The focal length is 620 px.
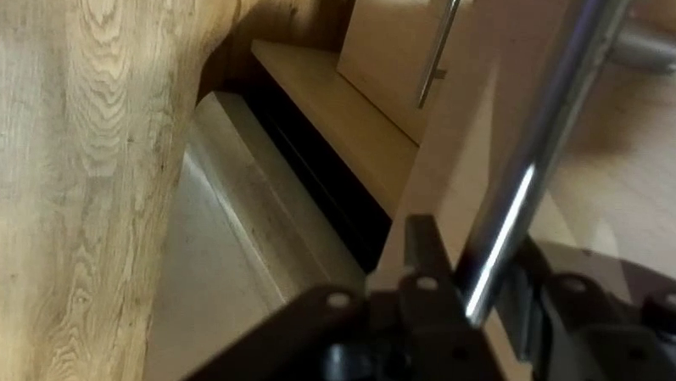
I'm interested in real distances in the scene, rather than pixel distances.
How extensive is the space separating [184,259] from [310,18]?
38.5 centimetres

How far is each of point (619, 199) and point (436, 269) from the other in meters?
0.066

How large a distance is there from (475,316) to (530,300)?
0.019 m

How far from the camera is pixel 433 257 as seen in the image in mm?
142

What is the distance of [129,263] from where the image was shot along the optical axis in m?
0.981

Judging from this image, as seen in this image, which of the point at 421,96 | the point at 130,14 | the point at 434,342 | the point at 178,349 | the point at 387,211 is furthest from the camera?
the point at 178,349

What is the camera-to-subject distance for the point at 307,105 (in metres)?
0.710

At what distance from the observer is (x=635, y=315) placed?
0.122 meters

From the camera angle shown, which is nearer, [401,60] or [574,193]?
[574,193]

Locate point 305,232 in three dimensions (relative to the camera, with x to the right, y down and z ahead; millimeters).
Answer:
(-29, 37, 560)

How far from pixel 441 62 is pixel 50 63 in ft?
1.631

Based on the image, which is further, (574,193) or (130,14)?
(130,14)

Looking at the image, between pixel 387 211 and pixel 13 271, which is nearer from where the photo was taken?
pixel 387 211

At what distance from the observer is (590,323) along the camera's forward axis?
0.110 m

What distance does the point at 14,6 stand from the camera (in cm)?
74.6

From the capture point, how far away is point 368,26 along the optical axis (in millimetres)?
772

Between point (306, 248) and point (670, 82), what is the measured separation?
15.99 inches

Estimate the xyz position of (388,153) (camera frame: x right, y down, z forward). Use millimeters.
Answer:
(52, -38, 629)

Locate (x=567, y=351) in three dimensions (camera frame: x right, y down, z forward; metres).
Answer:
(0.040, 0.028, 0.107)

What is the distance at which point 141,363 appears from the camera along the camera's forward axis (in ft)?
3.575

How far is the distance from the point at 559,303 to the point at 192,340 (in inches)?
29.26

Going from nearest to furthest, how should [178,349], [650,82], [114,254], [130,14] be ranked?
[650,82] → [130,14] → [178,349] → [114,254]

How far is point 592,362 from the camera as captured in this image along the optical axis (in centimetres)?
9.6
